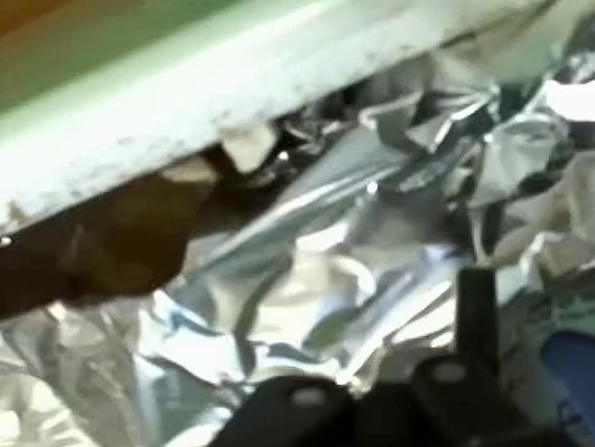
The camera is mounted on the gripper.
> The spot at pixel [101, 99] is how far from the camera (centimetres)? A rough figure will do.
15 cm.
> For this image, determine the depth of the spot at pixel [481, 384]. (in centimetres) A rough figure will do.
12 cm.
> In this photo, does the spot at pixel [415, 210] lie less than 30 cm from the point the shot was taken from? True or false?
True.
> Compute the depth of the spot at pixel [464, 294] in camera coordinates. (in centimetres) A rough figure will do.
15 cm.
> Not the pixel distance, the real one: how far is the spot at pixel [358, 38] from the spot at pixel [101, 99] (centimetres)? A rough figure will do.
4 cm.
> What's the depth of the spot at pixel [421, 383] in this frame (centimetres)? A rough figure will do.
12 cm.
